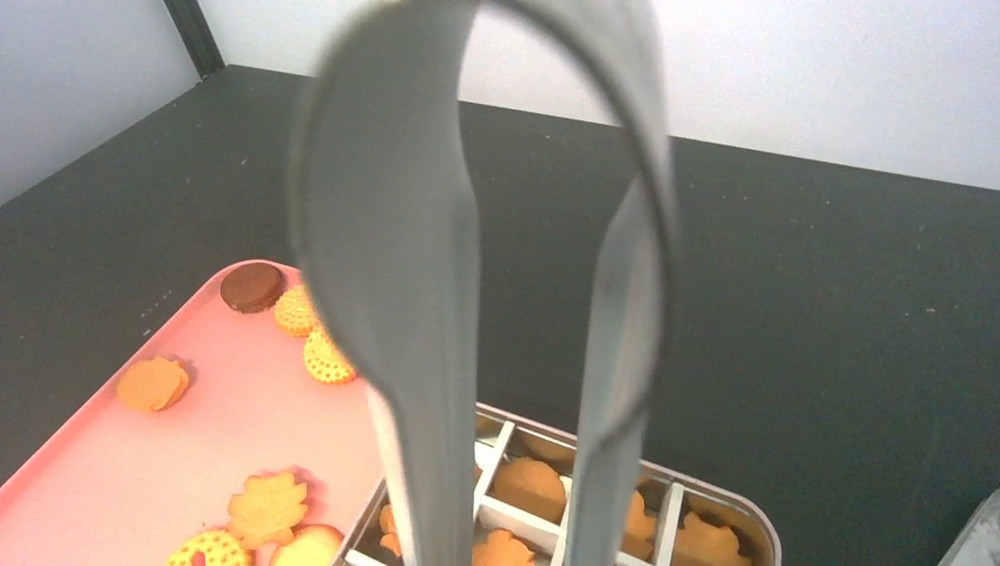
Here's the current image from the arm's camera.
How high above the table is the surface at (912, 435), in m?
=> 0.000m.
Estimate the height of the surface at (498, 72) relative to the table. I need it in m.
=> 0.033m.
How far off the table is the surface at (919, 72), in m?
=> 0.087m.
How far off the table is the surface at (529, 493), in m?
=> 0.028m.
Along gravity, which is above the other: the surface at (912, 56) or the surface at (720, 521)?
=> The surface at (912, 56).
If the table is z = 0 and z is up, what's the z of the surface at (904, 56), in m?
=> 0.099m.
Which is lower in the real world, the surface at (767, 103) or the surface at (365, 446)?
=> The surface at (365, 446).
